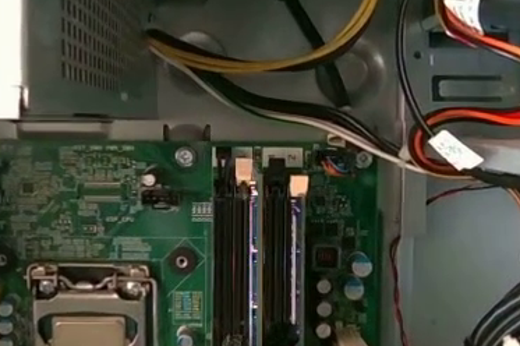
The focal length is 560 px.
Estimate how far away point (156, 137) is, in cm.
23.5
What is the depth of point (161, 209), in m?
0.227
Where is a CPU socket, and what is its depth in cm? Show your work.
Pixel: (92, 345)
Edge pixels: (34, 341), (151, 341)
Span in pixels = 151 − 34 = 117 px
Actual span ≈ 4.7 cm
Distance = focal length × actual span / span in pixels = 560 × 4.7 / 117 = 22.5 cm
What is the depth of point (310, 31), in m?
0.232
